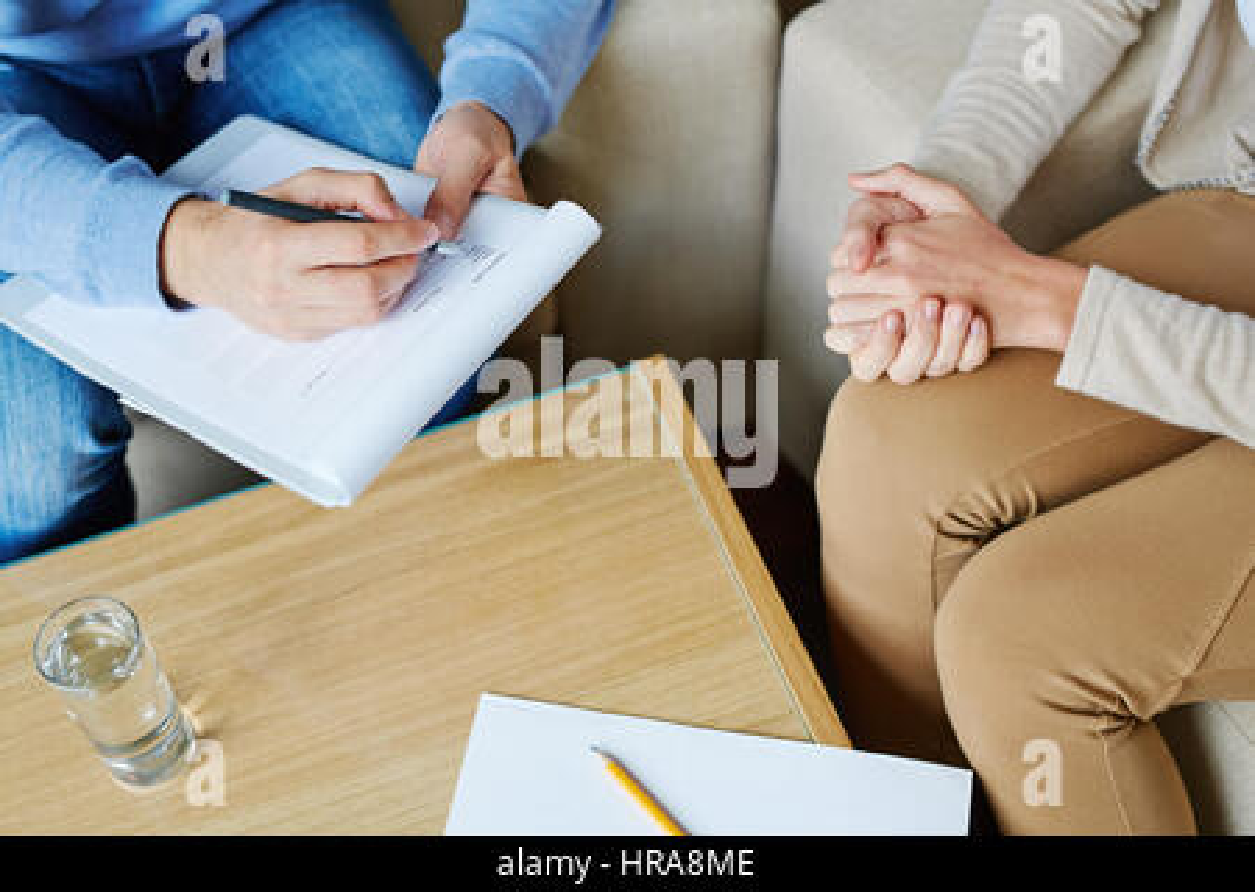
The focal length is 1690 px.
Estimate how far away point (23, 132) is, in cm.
104.0
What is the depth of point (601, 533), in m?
1.06
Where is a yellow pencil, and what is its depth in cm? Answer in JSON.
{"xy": [640, 795], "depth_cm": 93.4}
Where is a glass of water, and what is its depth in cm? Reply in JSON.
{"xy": [115, 689], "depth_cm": 93.1}
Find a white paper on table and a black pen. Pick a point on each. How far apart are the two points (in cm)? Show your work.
White paper on table: at (687, 784), depth: about 94.4 cm
Black pen: at (305, 213), depth: about 100.7 cm
Gap across the image: about 39.8 cm
Depth gap = 100.7 - 94.4 = 6.3 cm
Total distance = sqrt(gap across the image^2 + depth gap^2) = sqrt(39.8^2 + 6.3^2) = 40.3 cm
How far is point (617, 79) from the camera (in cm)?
131.3
